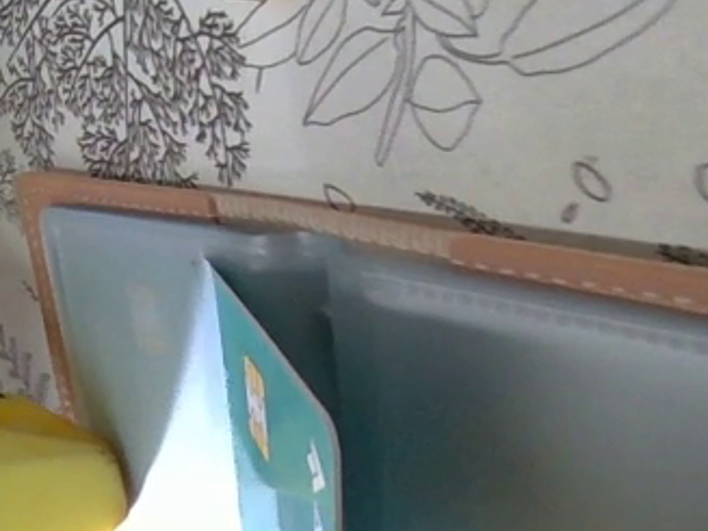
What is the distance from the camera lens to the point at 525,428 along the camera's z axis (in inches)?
3.61

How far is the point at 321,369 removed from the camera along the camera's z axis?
0.111 meters

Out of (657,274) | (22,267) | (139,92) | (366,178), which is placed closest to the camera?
(657,274)

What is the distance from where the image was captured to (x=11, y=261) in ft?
0.595

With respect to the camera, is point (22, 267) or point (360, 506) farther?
point (22, 267)

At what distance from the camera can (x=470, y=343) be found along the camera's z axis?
0.094 metres

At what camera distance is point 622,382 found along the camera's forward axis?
8.2 centimetres

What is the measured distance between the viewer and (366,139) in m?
0.103

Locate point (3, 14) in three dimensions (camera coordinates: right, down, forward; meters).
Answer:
(-0.063, -0.045, 0.154)

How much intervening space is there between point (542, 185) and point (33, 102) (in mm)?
105

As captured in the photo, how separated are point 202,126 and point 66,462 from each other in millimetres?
63

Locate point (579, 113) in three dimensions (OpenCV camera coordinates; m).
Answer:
(0.021, -0.014, 0.084)

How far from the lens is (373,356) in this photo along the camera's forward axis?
0.106 m

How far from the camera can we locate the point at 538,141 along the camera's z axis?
0.287 ft

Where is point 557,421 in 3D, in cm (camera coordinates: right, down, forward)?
(2.1, 1.6, 8.8)

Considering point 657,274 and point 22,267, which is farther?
point 22,267

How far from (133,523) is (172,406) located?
0.131 ft

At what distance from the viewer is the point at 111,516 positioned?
147mm

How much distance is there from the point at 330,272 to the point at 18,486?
69mm

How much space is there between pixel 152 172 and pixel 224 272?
0.030 meters

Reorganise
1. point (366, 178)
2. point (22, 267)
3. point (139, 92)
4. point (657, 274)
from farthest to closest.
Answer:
1. point (22, 267)
2. point (139, 92)
3. point (366, 178)
4. point (657, 274)

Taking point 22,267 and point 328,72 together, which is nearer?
point 328,72

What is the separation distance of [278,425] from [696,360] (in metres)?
0.051
